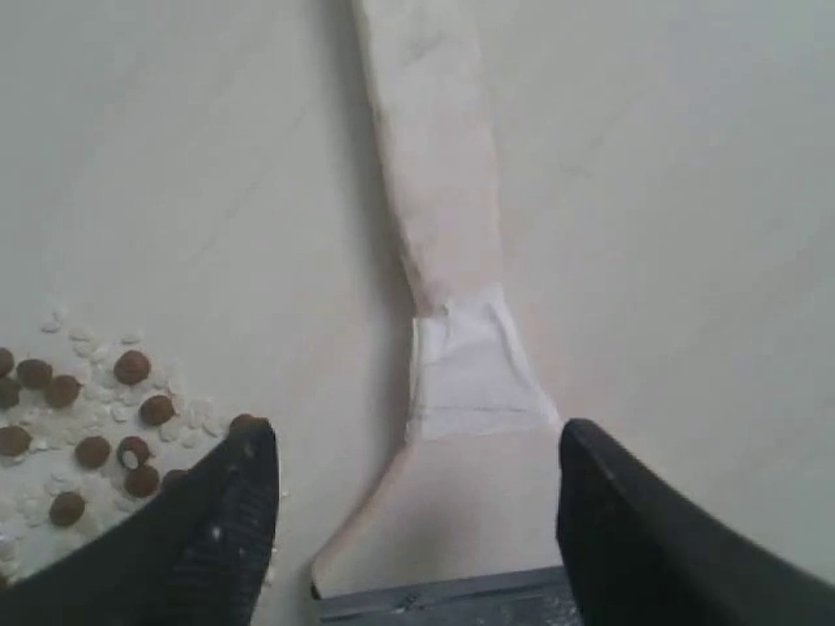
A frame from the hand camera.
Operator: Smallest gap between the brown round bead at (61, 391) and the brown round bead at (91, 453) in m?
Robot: roughly 0.01 m
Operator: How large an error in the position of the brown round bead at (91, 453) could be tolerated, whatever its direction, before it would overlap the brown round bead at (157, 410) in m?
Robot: roughly 0.01 m
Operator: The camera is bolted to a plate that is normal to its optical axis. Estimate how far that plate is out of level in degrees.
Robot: roughly 9°
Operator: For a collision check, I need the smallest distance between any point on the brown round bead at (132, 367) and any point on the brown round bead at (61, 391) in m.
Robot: roughly 0.01 m
